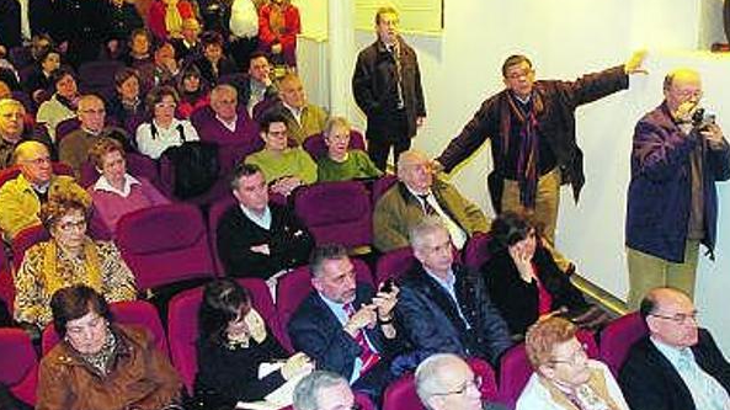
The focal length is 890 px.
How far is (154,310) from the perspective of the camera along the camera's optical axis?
359 cm

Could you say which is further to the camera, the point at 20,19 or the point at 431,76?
the point at 20,19

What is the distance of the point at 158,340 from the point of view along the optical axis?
3.59m

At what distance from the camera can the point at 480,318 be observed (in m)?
3.87

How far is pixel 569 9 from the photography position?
5.56 m

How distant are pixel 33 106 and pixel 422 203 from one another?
15.2 ft

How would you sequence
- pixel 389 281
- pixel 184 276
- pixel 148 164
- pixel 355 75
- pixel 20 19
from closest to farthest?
pixel 389 281 < pixel 184 276 < pixel 148 164 < pixel 355 75 < pixel 20 19

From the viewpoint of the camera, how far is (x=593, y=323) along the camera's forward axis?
4058 mm

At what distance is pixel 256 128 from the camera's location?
21.1 ft

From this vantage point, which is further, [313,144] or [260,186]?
[313,144]

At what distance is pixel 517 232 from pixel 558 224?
1.99 meters

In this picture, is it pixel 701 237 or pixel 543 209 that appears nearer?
pixel 701 237

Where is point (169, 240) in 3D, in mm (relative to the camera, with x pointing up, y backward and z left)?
(-183, -4613, 1008)

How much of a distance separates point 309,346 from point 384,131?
142 inches

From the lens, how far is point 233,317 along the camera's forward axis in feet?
11.2

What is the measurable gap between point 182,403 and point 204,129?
325 cm

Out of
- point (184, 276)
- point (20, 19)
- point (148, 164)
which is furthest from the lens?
point (20, 19)

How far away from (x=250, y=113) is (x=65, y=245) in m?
3.59

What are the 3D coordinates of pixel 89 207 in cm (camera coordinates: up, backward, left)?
(-1, -441, 136)

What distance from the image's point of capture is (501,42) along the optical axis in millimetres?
6485

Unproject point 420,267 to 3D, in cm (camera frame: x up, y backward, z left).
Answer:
(-27, -383, -24)

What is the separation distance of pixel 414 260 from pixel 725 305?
170cm

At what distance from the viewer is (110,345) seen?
3252 mm
